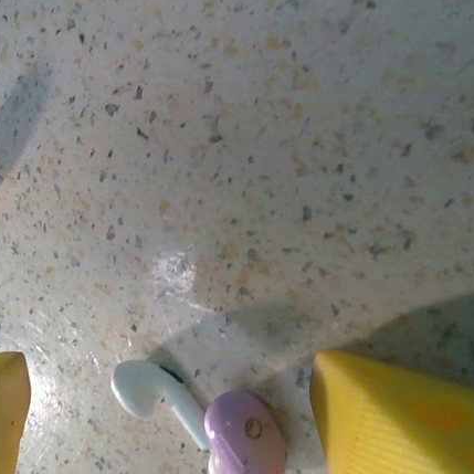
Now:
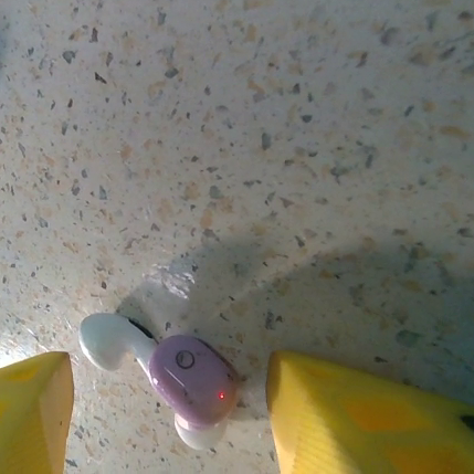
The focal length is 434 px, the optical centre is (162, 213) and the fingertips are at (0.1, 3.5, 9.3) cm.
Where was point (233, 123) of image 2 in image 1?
[275, 192]
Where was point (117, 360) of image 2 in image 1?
[151, 406]
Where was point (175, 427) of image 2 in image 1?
[206, 471]
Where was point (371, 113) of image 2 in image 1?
[412, 200]
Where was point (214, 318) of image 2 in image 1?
[245, 371]
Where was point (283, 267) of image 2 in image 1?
[316, 331]
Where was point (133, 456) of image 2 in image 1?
out of view
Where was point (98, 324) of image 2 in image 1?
[132, 370]
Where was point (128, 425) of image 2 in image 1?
[151, 462]
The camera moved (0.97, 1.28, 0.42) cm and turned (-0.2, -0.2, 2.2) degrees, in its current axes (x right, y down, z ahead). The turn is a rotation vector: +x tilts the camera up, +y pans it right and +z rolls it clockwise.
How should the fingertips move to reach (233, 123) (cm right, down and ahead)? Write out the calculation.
Match in image 1: (275, 192)
Lens distortion: small
Without the rotation = (275, 192) rotated by (0.2, 0.2, -2.2) degrees = (276, 186)
Shift in y = 186 - 123 = 63 px
Pixels from centre = 186 - 213 = -27 px
Depth = (focal length * move down - pixels from centre * move ahead) / shift = (434 * 1.28 - (-27) * 0.42) / 63 = (555.52 - (-11.34)) / 63 = 566.86 / 63 = 9.0 cm
Right of the camera = (x - centre x) * depth / focal length = (233 - 162) * 9.0 / 434 = 1.5 cm
Down from the camera = (y - centre y) * depth / focal length = (123 - 213) * 9.0 / 434 = -1.9 cm
Offset = (right, down, depth) - fingertips = (1.5, -1.9, 9.0) - (0.1, 3.5, 9.3) = (1.4, -5.4, -0.3) cm
Would closing now pinch that exact spot? no
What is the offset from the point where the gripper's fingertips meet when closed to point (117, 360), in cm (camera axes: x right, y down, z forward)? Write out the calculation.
Match in image 1: (151, 406)
Lens distortion: small
Without the rotation = (151, 406) rotated by (0.2, 0.2, -2.2) degrees = (160, 404)
Shift in y = 404 - 360 = 44 px
Pixels from centre = 404 - 213 = 191 px
Depth = (focal length * move down - pixels from centre * move ahead) / shift = (434 * 1.28 - 191 * 0.42) / 44 = (555.52 - 80.22) / 44 = 475.3 / 44 = 10.8 cm
Right of the camera = (x - centre x) * depth / focal length = (117 - 162) * 10.8 / 434 = -1.1 cm
Down from the camera = (y - centre y) * depth / focal length = (360 - 213) * 10.8 / 434 = 3.7 cm
Offset = (right, down, depth) - fingertips = (-1.1, 3.7, 10.8) - (0.1, 3.5, 9.3) = (-1.2, 0.2, 1.5) cm
Would closing now pinch that exact spot? maybe
